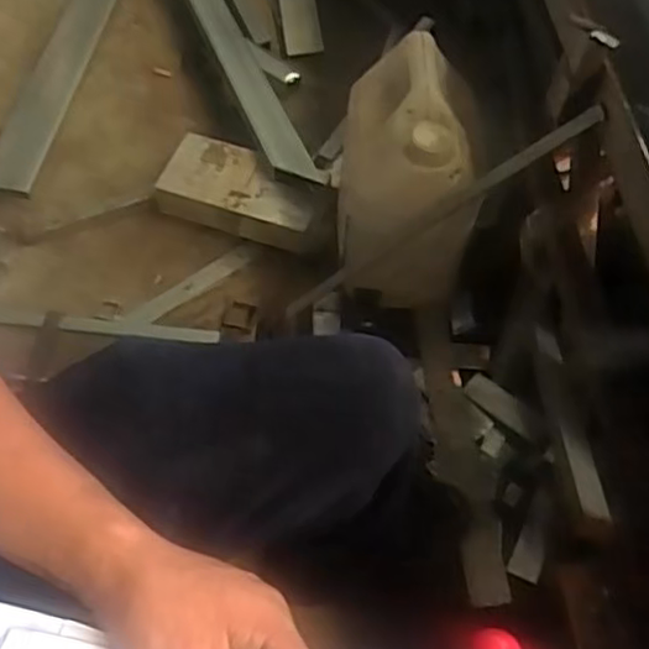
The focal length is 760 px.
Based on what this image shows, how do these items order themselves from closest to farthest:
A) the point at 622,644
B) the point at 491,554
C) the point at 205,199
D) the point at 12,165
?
the point at 622,644
the point at 491,554
the point at 205,199
the point at 12,165

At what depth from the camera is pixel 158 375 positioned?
0.519m

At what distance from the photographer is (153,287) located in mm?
1093

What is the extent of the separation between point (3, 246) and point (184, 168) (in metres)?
0.293

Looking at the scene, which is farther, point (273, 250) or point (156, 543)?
point (273, 250)

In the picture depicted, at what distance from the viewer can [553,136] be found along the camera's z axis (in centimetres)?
78.9

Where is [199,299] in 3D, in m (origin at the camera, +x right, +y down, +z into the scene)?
(-0.179, -0.036, 1.097)

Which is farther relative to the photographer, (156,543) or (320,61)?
(320,61)

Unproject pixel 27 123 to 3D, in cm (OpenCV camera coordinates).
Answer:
(-46.4, -31.5, 119.2)

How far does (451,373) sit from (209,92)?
1.952ft

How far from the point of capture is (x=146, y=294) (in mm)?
1091

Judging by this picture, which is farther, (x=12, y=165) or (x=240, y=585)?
(x=12, y=165)

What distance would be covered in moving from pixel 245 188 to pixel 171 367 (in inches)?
23.29

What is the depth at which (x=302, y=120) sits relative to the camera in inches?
48.52

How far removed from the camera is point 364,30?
56.08 inches

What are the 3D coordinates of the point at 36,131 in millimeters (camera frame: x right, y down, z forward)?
(-444, -297, 1175)

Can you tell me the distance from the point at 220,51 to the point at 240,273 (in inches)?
14.86

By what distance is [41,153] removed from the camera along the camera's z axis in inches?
46.16

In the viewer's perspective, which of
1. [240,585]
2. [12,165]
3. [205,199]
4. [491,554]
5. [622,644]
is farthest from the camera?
[12,165]

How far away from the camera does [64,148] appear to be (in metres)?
1.186

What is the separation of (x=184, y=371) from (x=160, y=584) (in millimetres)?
171

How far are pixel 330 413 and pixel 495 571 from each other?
49.9 centimetres

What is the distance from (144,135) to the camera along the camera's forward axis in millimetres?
1219
